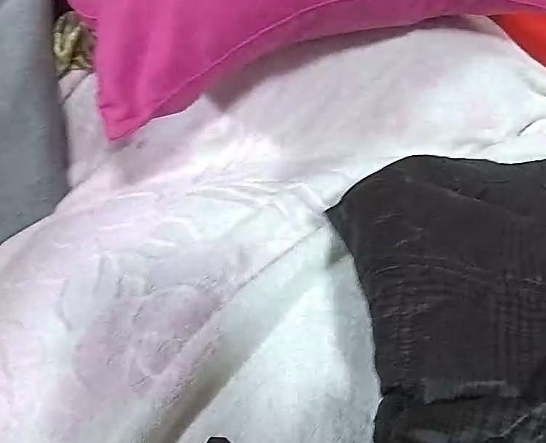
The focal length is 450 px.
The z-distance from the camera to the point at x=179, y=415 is 19.4 centimeters.
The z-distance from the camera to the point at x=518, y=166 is 28.8 centimeters.
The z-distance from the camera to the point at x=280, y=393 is 19.6 centimeters.
